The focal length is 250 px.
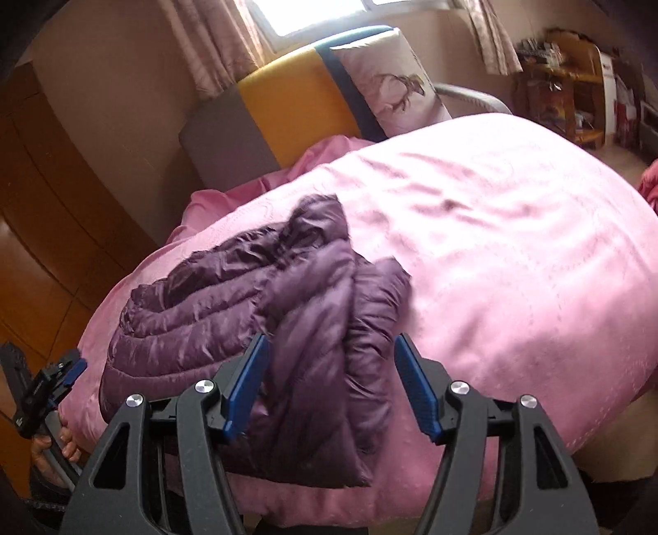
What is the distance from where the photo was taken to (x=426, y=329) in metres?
0.228

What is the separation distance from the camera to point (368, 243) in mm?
332

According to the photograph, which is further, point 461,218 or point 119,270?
point 119,270

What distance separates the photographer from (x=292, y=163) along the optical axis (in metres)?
1.060

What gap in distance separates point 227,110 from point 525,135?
114.5 cm

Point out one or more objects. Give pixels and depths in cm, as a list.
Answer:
- pink bedspread (514,247): 23.6 cm
- deer-print pillow (395,90): 78.3 cm

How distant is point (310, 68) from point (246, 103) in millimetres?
323

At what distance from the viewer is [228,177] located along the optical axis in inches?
42.44

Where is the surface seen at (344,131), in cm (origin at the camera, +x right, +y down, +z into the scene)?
(6.4, -64.0, 98.9)

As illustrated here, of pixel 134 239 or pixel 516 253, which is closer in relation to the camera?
pixel 516 253

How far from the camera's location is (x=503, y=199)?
0.927 feet

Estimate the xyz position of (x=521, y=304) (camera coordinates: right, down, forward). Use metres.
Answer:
(0.185, 0.026, 0.194)

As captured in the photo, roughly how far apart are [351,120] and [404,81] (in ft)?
0.999

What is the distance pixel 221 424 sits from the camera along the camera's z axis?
62 millimetres

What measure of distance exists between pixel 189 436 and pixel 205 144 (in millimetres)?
1285

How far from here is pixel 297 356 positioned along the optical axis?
16.2 cm

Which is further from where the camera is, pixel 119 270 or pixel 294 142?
pixel 119 270

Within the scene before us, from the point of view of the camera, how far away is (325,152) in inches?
37.31
